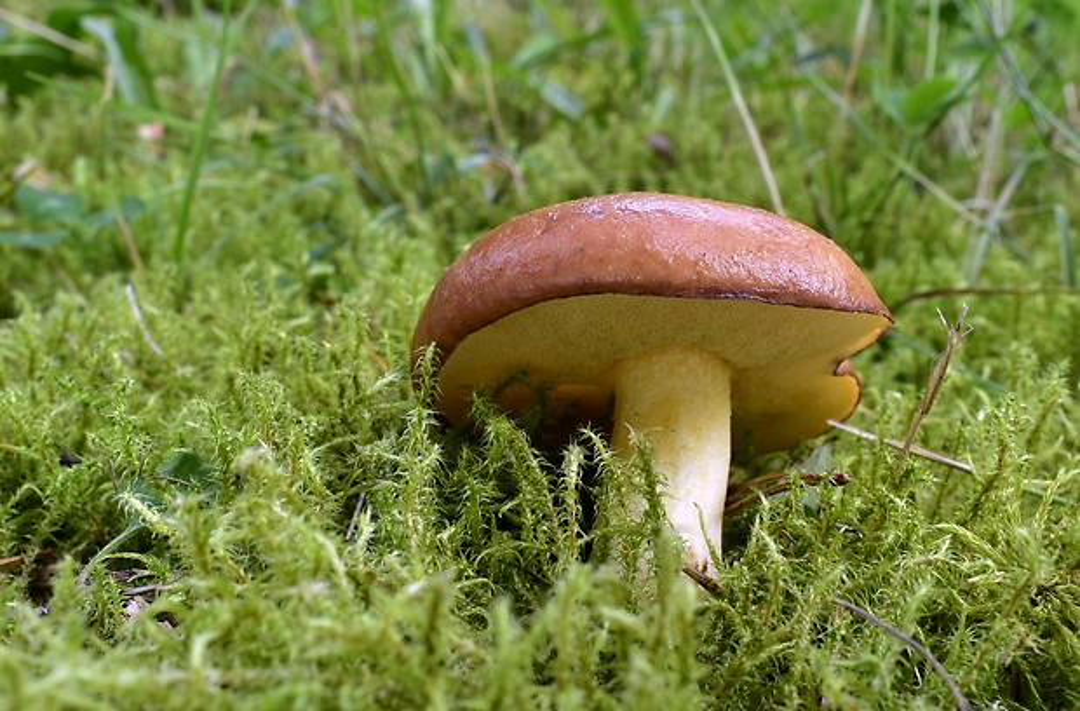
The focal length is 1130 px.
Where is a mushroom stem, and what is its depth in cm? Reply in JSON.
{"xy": [681, 438], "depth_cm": 20.8}
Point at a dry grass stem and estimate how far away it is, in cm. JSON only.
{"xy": [901, 446], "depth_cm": 22.4}
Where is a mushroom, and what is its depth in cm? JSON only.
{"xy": [657, 333], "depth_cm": 19.7}
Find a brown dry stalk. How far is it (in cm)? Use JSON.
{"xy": [779, 487], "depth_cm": 21.8}
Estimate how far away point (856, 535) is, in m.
0.201
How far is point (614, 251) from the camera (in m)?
0.173
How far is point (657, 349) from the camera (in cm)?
20.4
